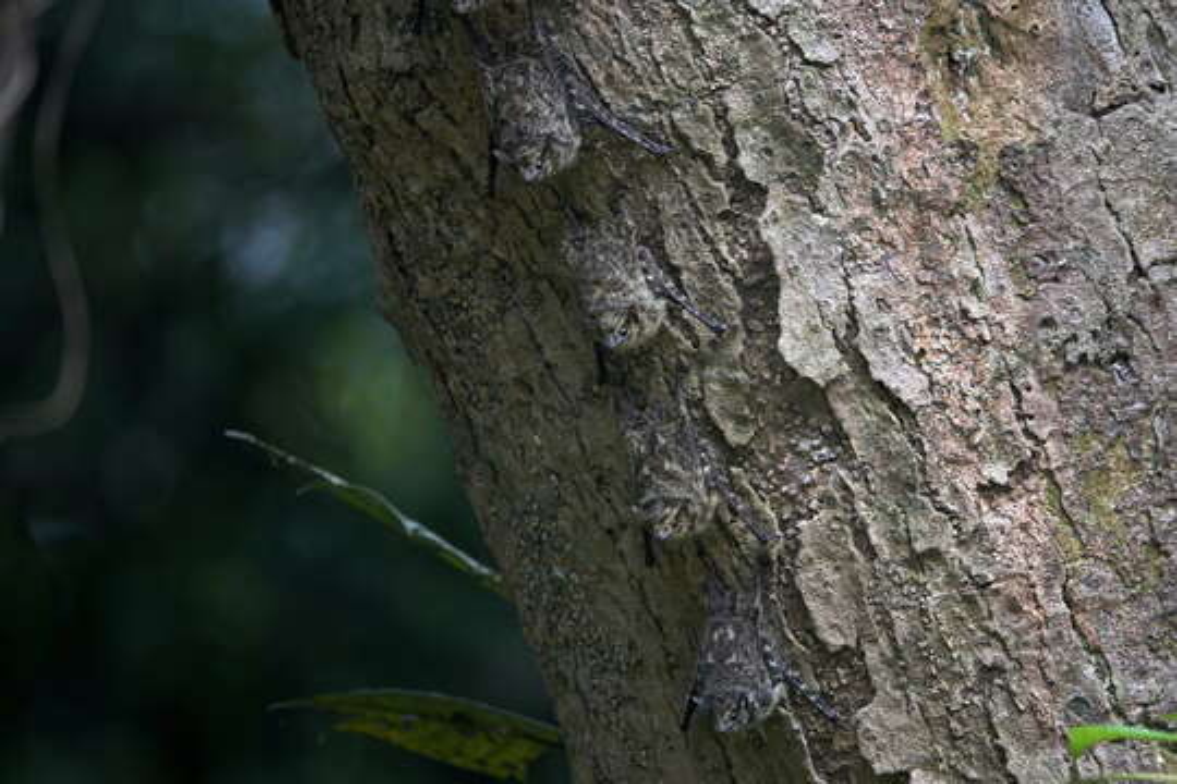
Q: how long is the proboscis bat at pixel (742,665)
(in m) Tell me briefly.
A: Lengthwise, the proboscis bat at pixel (742,665) comes in at around 0.05 meters.
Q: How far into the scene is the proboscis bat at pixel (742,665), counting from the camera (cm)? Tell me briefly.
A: The proboscis bat at pixel (742,665) sits 72 centimeters from the camera.
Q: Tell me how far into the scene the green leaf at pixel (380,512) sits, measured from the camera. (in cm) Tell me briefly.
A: The green leaf at pixel (380,512) appears at a camera distance of 95 centimeters.
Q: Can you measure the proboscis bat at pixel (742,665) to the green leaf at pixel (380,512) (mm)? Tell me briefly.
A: Straight-line distance, the proboscis bat at pixel (742,665) to the green leaf at pixel (380,512): 265 millimeters.
